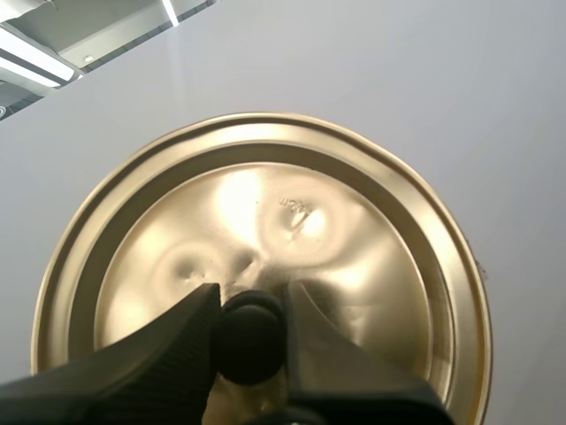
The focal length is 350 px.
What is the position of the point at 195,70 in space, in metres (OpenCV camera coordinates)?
(-0.100, -0.151, 0.367)

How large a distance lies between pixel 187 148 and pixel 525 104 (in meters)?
0.373

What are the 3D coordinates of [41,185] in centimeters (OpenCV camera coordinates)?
(-25.2, -2.7, 34.6)

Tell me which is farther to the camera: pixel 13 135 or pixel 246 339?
pixel 13 135

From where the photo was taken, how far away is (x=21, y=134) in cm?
35.6

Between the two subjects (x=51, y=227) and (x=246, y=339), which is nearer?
(x=246, y=339)

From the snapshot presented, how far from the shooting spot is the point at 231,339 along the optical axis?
0.370 ft

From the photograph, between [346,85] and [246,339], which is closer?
[246,339]

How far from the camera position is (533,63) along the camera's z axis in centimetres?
35.8

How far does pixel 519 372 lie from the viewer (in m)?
0.413

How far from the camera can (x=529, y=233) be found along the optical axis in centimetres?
38.2

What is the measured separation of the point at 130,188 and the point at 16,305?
0.297 m

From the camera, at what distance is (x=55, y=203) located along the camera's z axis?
343 millimetres

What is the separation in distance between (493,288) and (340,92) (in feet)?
0.906

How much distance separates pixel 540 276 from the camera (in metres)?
0.394

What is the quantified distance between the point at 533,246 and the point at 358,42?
30.0cm

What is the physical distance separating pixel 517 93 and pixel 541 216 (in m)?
0.139

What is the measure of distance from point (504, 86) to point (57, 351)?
1.406 ft

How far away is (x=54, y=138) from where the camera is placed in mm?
354

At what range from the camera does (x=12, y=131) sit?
14.04 inches

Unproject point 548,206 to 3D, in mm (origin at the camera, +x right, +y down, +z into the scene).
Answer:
(291, -6, 382)
